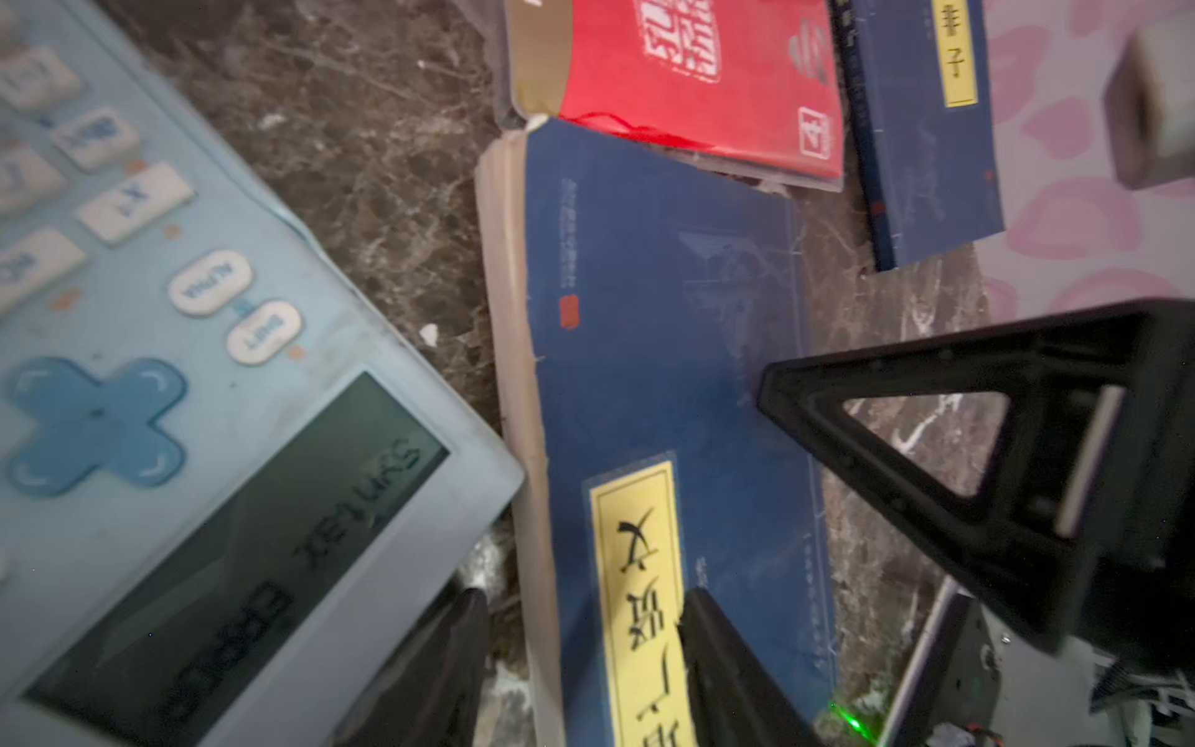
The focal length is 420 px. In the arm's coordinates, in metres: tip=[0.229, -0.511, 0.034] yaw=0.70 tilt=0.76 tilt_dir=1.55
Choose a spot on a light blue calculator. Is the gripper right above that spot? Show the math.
Light blue calculator: pixel (255, 483)
Spot straight below the gripper: (567, 605)
Offset right in the image ≈ -0.060 m
Offset up in the image ≈ 0.031 m
Image right, in the arm's axes = (cos(yaw), sin(yaw)) = (cos(0.70), sin(0.70)) = (0.765, 0.644)
Image up, in the arm's axes = (-sin(yaw), cos(yaw)) = (-0.644, 0.765)
Move = offset right * image right + offset up * image up = -0.060 * (0.765, 0.644) + 0.031 * (-0.644, 0.765) = (-0.066, -0.015) m
New position = tip + move = (0.229, -0.511) + (-0.066, -0.015) = (0.163, -0.526) m
Distance to move = sqrt((-0.066)^2 + (-0.015)^2) = 0.068 m
Lined up (within 0.02 m)? 0.068 >= 0.02, so no
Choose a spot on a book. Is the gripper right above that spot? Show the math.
Book: pixel (641, 255)
Spot straight below the gripper: (567, 605)
Offset right in the image ≈ 0.021 m
Offset up in the image ≈ 0.083 m
Image right, in the arm's axes = (cos(yaw), sin(yaw)) = (cos(0.70), sin(0.70)) = (0.765, 0.644)
Image up, in the arm's axes = (-sin(yaw), cos(yaw)) = (-0.644, 0.765)
Move = offset right * image right + offset up * image up = 0.021 * (0.765, 0.644) + 0.083 * (-0.644, 0.765) = (-0.037, 0.077) m
New position = tip + move = (0.229, -0.511) + (-0.037, 0.077) = (0.192, -0.434) m
Distance to move = sqrt((-0.037)^2 + 0.077^2) = 0.085 m
Lined up (within 0.02 m)? 0.085 >= 0.02, so no
